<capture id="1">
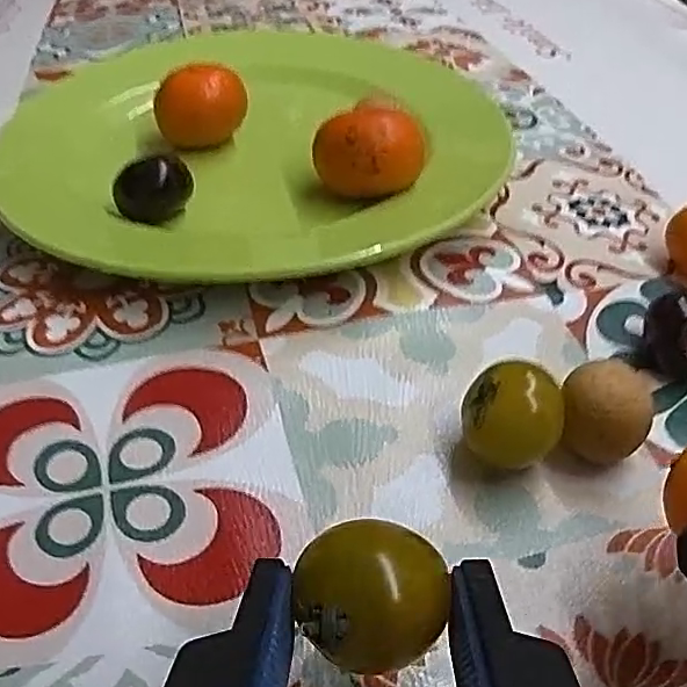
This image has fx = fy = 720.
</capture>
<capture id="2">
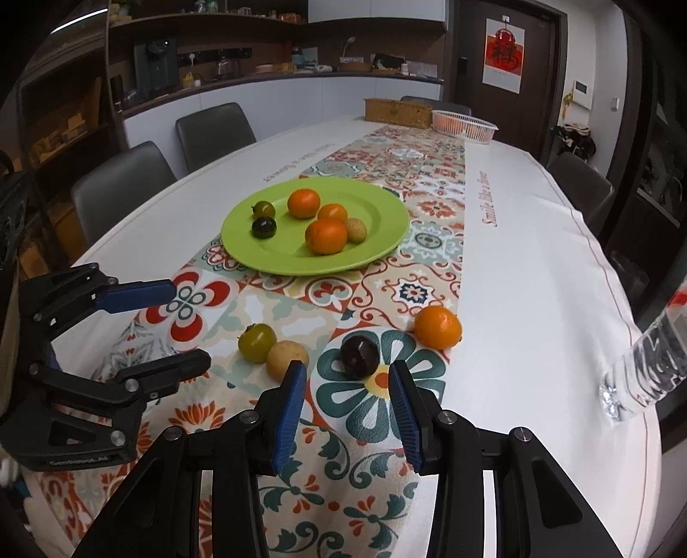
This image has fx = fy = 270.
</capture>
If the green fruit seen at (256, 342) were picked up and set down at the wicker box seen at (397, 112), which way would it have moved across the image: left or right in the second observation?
Right.
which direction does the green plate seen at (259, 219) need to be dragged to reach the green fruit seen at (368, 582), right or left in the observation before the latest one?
Right.
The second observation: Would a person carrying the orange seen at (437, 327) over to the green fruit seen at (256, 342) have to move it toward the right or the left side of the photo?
Left.
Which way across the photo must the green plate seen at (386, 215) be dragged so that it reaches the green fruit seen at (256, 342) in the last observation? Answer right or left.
Left.
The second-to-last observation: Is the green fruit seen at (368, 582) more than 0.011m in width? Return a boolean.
True
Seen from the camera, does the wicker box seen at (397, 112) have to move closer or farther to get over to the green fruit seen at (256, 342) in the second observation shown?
Closer.
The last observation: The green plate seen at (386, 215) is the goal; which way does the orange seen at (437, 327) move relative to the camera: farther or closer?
Farther.
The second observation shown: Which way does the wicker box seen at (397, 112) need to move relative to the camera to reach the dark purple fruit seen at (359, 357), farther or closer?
Closer.
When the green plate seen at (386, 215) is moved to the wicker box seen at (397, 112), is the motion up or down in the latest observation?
Up.
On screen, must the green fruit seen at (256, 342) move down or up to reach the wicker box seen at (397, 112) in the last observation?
Up.
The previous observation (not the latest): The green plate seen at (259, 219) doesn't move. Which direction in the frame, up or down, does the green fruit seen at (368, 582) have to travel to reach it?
Up.
